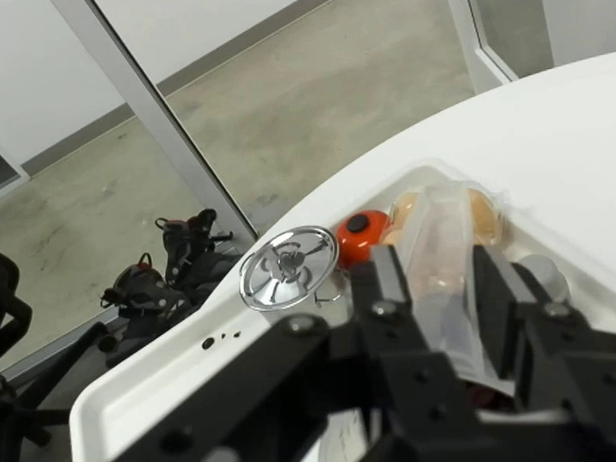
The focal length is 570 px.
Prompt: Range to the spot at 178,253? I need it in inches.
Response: Somewhere near 66.1 inches.

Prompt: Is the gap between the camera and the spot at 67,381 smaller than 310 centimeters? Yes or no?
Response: yes

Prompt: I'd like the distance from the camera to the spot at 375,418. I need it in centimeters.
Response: It's roughly 11.2 centimeters from the lens.

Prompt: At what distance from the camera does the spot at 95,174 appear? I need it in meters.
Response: The spot at 95,174 sits about 2.880 meters away.

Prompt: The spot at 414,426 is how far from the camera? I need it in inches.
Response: I'd say 3.4 inches.

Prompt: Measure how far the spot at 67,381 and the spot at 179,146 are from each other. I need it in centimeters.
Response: Best guess: 82.6 centimeters.

